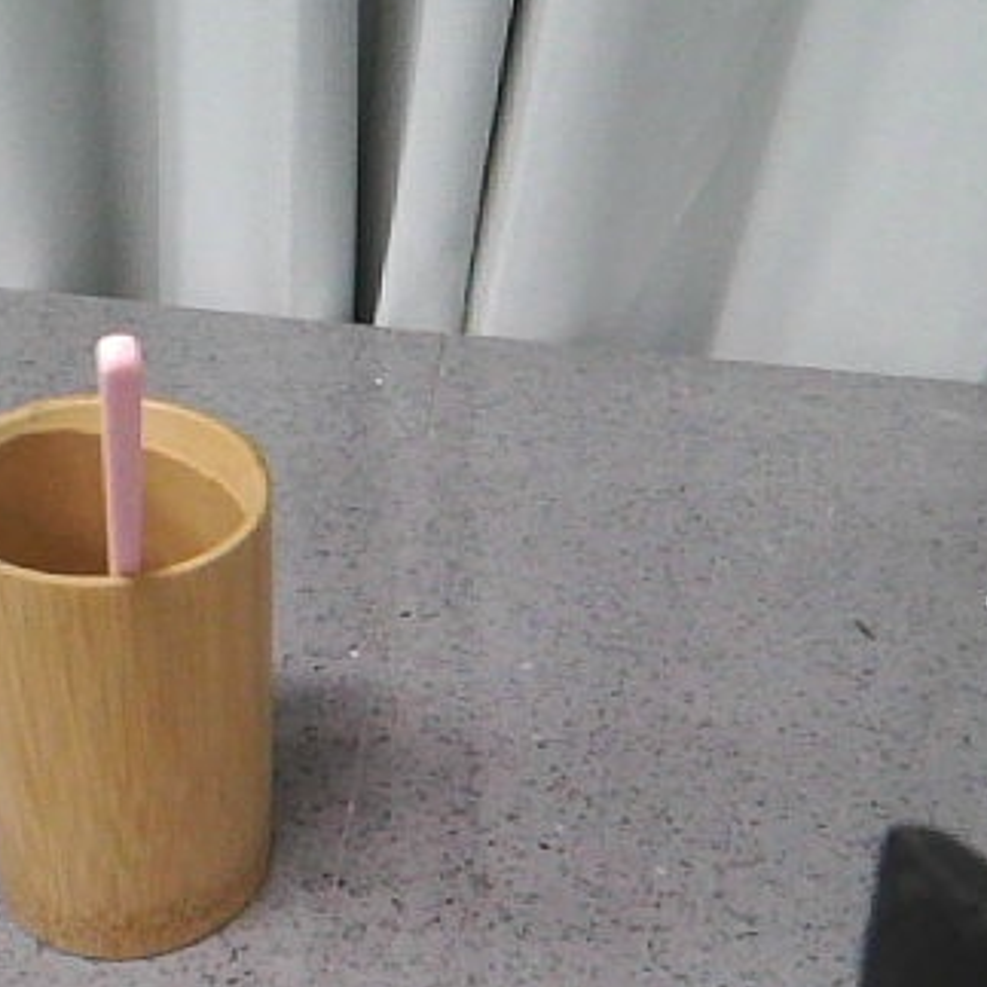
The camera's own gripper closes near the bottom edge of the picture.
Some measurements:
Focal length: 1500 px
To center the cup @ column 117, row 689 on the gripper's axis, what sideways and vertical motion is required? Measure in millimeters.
left: 65, then down: 81
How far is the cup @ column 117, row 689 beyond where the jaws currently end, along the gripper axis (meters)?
0.212
